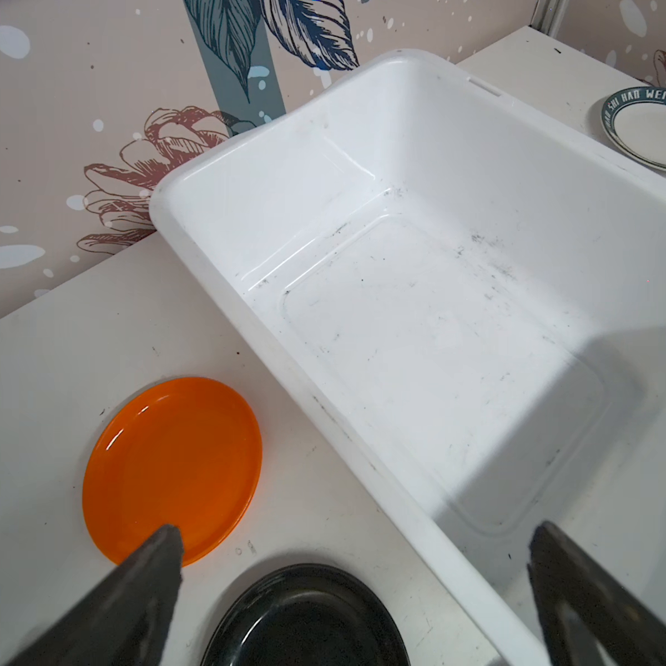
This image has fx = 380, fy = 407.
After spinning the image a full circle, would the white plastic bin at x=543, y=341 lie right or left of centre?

right

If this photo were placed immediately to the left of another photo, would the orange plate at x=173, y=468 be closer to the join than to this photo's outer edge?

no

